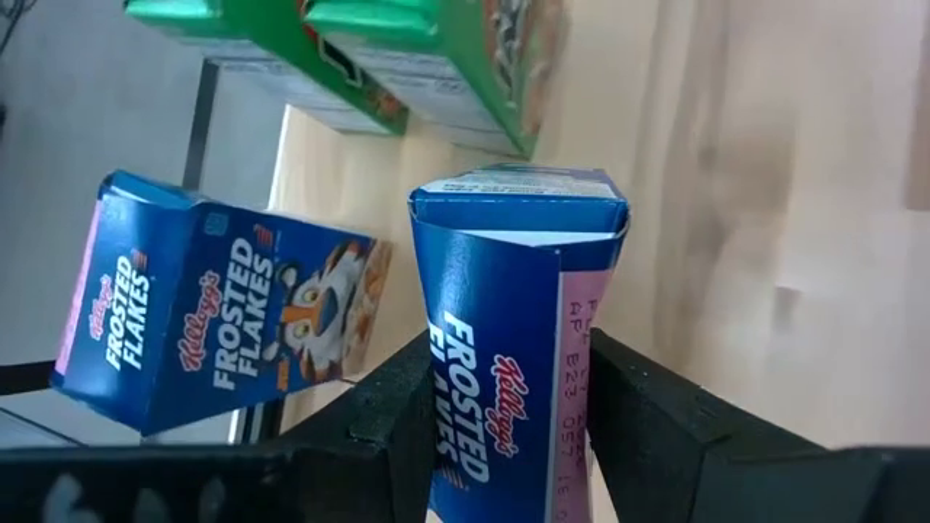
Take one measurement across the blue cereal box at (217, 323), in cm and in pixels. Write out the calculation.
True span: about 7.1 cm
Edges: (192, 421), (248, 210)
Span in the image = sqrt((248 - 192)^2 + (421 - 210)^2) = 218 px
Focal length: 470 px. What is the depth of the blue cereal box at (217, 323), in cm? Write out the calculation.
Distance from the camera = focal length * true span / span in the image = 470 * 7.1 / 218 = 15.3 cm
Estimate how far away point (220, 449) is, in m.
0.036
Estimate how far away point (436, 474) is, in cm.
9.2
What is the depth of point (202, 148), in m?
1.501
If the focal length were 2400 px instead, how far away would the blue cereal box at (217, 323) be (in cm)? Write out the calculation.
Distance from the camera = focal length * true span / span in the image = 2400 * 7.1 / 218 = 78.2 cm
